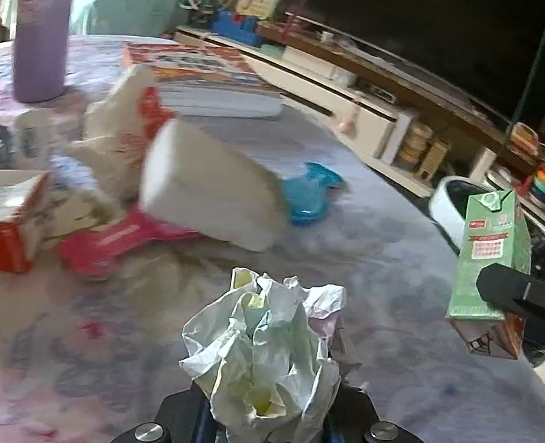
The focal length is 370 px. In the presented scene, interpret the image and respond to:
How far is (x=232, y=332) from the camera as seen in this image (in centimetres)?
9.2

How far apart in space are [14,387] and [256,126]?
1.048 feet

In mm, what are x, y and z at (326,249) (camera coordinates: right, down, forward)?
(35, 18, 245)

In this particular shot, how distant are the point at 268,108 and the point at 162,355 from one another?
0.31 m

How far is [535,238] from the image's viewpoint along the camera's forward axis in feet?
1.25

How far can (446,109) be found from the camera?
1228mm

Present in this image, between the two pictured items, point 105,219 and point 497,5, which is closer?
point 105,219

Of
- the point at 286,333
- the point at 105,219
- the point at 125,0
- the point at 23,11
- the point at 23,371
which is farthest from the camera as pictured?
the point at 125,0

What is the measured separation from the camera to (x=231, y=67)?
0.45 meters

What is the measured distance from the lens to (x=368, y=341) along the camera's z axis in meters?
0.20

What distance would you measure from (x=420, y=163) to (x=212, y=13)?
1200mm

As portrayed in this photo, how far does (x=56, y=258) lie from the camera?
0.568 ft

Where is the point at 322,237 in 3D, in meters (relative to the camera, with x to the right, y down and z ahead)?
(0.034, 0.011, 0.252)

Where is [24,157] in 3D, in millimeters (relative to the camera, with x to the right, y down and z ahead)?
(-148, -44, 190)

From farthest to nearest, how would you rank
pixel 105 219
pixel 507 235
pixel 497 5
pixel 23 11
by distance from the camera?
pixel 497 5
pixel 23 11
pixel 105 219
pixel 507 235

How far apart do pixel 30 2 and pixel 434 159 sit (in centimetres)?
140.8

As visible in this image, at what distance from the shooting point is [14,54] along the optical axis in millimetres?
284

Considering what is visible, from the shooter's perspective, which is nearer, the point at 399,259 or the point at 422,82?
the point at 399,259

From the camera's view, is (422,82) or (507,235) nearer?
(507,235)

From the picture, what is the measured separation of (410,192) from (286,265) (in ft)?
4.26

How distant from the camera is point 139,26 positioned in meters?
1.48

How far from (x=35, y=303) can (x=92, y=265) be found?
0.04 metres

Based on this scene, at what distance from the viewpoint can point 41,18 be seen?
26.7 centimetres
